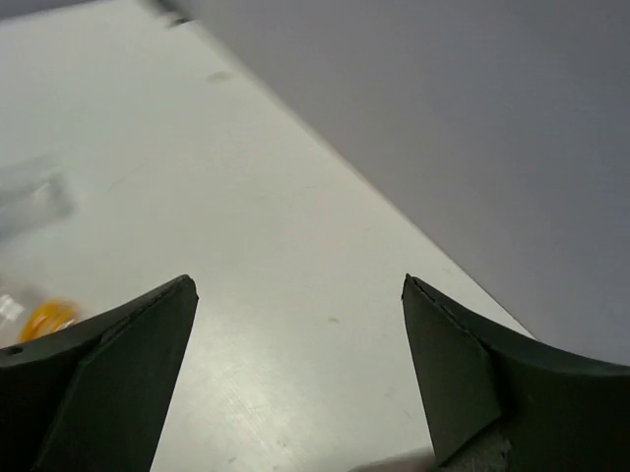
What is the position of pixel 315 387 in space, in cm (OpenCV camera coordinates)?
(0.0, 17.2, 45.4)

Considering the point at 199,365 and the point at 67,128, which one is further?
the point at 67,128

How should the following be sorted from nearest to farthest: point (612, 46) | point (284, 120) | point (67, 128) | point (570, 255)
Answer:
point (612, 46) → point (570, 255) → point (67, 128) → point (284, 120)

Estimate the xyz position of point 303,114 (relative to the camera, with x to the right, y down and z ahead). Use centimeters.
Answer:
(-2.0, -21.7, 65.5)

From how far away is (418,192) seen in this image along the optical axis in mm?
574

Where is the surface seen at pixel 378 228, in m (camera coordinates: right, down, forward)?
(0.098, -0.021, 0.597)

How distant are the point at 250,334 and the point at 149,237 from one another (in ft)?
0.599

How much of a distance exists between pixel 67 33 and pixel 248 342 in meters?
0.608

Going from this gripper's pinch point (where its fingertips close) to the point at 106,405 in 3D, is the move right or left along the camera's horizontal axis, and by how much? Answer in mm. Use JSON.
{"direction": "left", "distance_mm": 41}

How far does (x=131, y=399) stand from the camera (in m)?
0.098

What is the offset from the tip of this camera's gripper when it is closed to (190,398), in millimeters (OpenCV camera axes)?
(-129, 153, 265)

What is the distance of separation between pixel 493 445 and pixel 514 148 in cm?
44.4

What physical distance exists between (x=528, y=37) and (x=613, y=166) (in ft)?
0.512

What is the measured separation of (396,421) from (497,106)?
385 mm

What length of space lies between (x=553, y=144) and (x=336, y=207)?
29.6 cm

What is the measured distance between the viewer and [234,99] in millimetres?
661

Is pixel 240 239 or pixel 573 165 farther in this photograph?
pixel 240 239

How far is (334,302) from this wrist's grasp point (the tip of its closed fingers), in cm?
37.3

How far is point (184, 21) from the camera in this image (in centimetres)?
73.4

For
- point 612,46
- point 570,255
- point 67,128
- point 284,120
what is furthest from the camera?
point 284,120

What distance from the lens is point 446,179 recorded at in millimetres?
529

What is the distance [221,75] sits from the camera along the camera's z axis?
68.4cm

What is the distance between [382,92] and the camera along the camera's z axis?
1.726 ft

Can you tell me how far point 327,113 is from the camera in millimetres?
616

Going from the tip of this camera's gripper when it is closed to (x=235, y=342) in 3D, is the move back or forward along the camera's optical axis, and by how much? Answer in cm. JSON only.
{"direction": "forward", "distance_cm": 30.8}

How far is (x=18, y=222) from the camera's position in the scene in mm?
463

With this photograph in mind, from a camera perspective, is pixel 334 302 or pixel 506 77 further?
pixel 334 302
